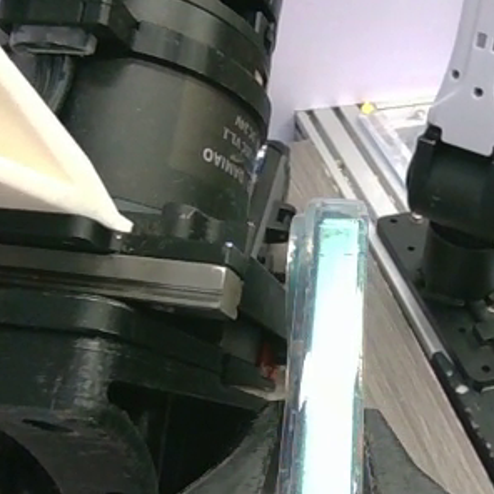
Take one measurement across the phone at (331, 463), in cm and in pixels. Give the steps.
Real size: about 1.1 cm
Endpoints: (279, 462), (362, 464)
Apparent size = sqrt((362 - 279)^2 + (464 - 462)^2) = 83 px
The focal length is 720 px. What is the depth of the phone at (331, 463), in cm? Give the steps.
Depth = focal length * real size / apparent size = 720 * 1.1 / 83 = 9.5 cm
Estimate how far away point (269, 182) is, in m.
0.587
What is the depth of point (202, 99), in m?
0.137
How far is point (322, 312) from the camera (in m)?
0.106
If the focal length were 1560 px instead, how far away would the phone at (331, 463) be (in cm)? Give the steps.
Depth = focal length * real size / apparent size = 1560 * 1.1 / 83 = 20.7 cm
